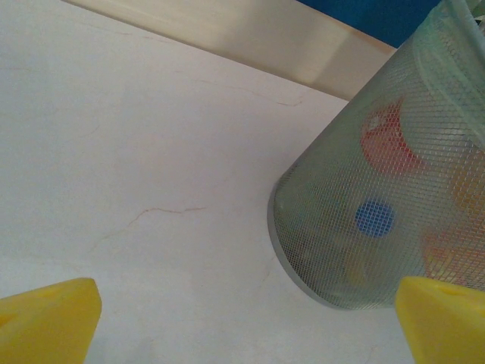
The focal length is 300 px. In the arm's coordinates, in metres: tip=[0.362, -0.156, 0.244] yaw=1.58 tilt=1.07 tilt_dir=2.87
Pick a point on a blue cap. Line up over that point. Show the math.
Blue cap: pixel (375, 217)
Where the gripper would land: (138, 340)
Error right in the image: about 0.148 m
Error up in the image: about 0.082 m
Image right, in the arm's axes = (cos(yaw), sin(yaw)) = (cos(1.58), sin(1.58)) = (-0.009, 1.000)
Image up, in the arm's axes = (-sin(yaw), cos(yaw)) = (-1.000, -0.009)
Move = error right * image right + error up * image up = 0.148 * (-0.009, 1.000) + 0.082 * (-1.000, -0.009) = (-0.083, 0.147) m
New position = tip + move = (0.362, -0.156) + (-0.083, 0.147) = (0.279, -0.009) m
Distance to move = sqrt((-0.083)^2 + 0.147^2) = 0.169 m
Lined up to begin with (within 0.02 m)? 0.169 >= 0.02, so no
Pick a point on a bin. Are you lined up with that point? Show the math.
Bin: pixel (364, 228)
Where the gripper would land: (138, 340)
Error right in the image: about 0.150 m
Error up in the image: about 0.079 m
Image right, in the arm's axes = (cos(yaw), sin(yaw)) = (cos(1.58), sin(1.58)) = (-0.009, 1.000)
Image up, in the arm's axes = (-sin(yaw), cos(yaw)) = (-1.000, -0.009)
Move = error right * image right + error up * image up = 0.150 * (-0.009, 1.000) + 0.079 * (-1.000, -0.009) = (-0.080, 0.149) m
New position = tip + move = (0.362, -0.156) + (-0.080, 0.149) = (0.282, -0.007) m
Distance to move = sqrt((-0.080)^2 + 0.149^2) = 0.169 m
Lined up (within 0.02 m)? 0.169 >= 0.02, so no
